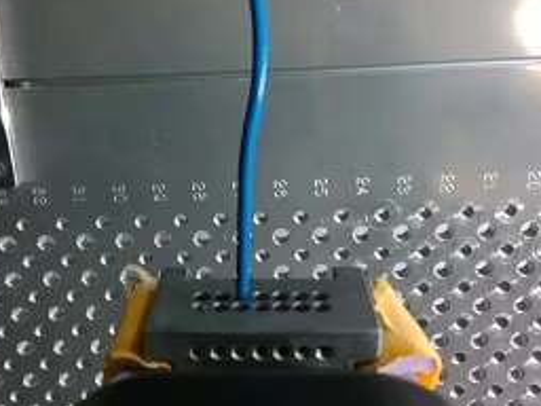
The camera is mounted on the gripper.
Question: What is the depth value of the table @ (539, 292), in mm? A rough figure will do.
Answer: 325

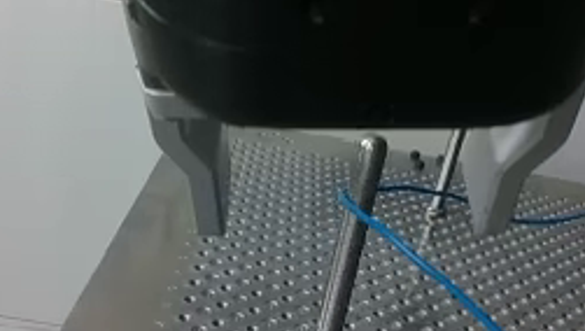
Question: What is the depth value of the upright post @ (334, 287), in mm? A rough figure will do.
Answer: 294

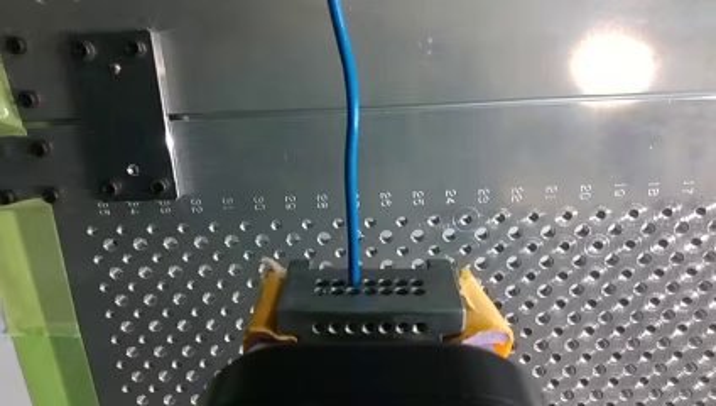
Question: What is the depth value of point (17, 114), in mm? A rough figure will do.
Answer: 308

